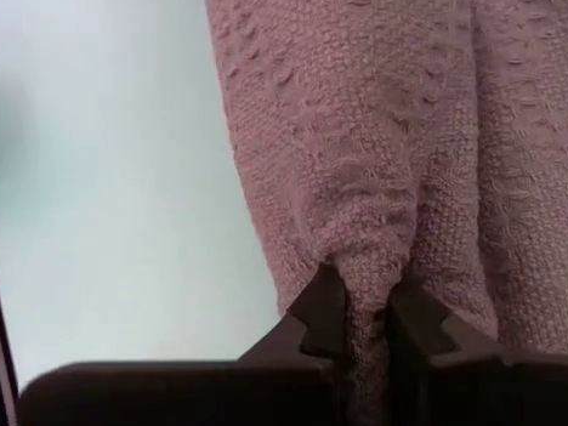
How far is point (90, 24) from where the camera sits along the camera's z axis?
8.39 inches

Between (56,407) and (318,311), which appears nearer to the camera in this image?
(56,407)

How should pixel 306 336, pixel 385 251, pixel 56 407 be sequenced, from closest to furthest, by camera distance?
pixel 56 407 < pixel 306 336 < pixel 385 251

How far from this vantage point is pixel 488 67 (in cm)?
12.6

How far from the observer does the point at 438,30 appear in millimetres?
104

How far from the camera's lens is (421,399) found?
0.213 ft

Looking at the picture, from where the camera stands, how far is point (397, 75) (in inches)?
3.99

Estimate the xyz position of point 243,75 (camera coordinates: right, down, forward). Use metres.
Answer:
(-0.013, -0.044, 0.126)

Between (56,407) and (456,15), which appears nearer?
(56,407)

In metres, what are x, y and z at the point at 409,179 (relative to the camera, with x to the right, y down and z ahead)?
(0.032, -0.009, 0.098)

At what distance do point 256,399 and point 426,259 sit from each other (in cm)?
7.8

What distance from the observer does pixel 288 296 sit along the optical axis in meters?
0.12

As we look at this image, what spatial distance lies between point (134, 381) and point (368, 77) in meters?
0.09

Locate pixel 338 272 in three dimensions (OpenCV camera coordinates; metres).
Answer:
(0.013, 0.015, 0.096)

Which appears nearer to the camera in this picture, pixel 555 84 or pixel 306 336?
pixel 306 336

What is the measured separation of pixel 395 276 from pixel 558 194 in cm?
7.2

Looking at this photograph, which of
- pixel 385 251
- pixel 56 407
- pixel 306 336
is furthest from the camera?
pixel 385 251

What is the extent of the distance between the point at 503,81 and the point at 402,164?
59 mm

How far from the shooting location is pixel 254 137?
0.12m

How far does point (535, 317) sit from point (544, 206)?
0.04m

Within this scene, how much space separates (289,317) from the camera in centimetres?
7.3

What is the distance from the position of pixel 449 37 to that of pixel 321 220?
0.06 m

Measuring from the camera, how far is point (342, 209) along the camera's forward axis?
0.10 meters
